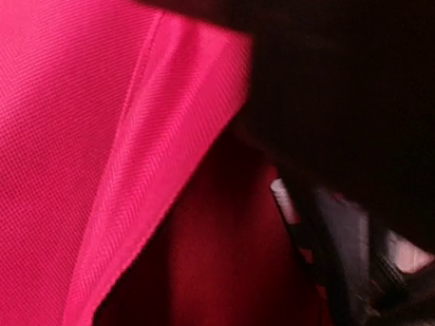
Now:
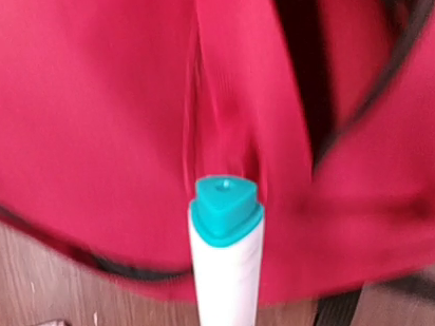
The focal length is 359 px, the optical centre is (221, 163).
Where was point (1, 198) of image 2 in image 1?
out of view
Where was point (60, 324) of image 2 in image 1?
out of view
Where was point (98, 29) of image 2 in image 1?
out of view
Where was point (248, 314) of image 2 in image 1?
moved
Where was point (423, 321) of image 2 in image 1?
out of view
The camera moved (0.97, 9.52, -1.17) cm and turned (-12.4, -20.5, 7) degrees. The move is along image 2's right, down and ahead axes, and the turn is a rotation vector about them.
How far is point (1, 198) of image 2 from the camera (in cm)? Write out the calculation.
Match in image 1: out of view, so can't triangulate
Estimated depth: about 14.0 cm
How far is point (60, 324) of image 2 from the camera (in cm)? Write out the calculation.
Match in image 1: out of view, so can't triangulate
Estimated depth: about 23.9 cm
